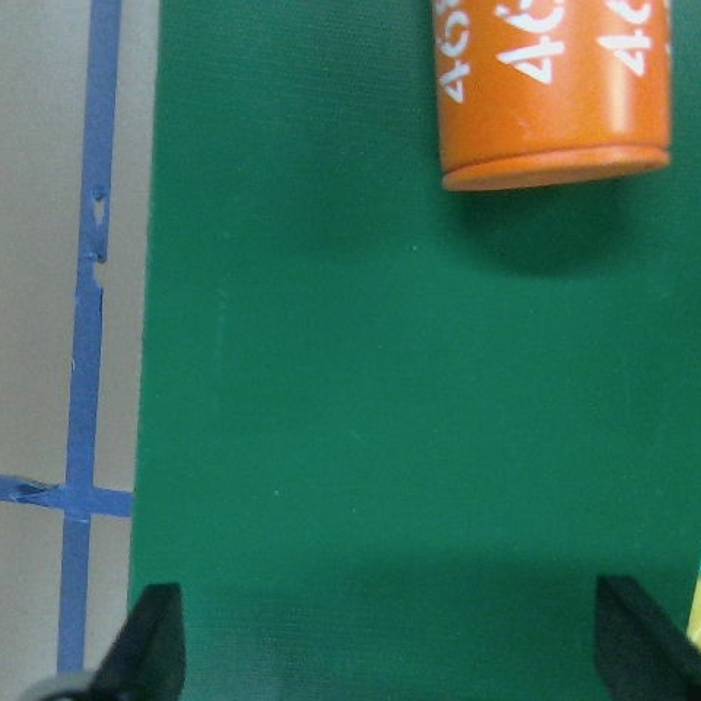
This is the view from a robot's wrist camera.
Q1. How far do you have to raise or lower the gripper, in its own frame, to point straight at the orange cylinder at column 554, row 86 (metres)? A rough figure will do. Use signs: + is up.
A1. 0.11

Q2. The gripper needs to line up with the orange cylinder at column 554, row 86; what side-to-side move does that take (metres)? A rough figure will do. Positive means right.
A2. 0.03

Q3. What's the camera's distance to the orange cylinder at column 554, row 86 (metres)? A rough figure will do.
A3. 0.13

